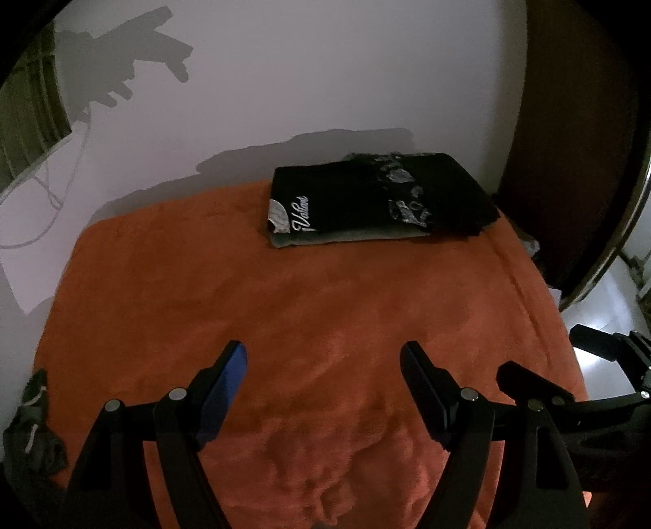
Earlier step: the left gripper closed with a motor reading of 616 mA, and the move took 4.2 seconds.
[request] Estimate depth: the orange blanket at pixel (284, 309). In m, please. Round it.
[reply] 0.44 metres
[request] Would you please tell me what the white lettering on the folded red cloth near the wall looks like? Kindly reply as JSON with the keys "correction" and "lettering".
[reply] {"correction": "The folded cloth near the wall is black, not red.", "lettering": "white, partly in a script style"}
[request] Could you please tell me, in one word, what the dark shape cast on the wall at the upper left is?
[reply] Shadow
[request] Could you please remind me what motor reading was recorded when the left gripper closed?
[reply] It was 616 mA.
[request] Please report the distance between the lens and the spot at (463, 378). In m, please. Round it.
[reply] 0.34 metres
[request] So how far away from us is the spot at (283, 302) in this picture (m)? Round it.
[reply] 0.45 metres
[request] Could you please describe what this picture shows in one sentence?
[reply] Two black robot grippers reach over an orange-covered surface with a folded dark garment lying near the far edge, against a white wall.
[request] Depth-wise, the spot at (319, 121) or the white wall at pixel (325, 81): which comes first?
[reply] The white wall at pixel (325, 81)
